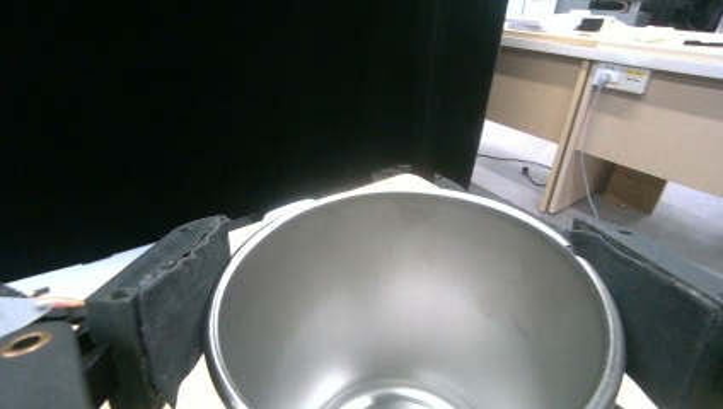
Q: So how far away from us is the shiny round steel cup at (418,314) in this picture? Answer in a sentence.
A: It's 11.5 cm away.
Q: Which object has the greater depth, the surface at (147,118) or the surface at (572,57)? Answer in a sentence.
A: The surface at (572,57) is more distant.
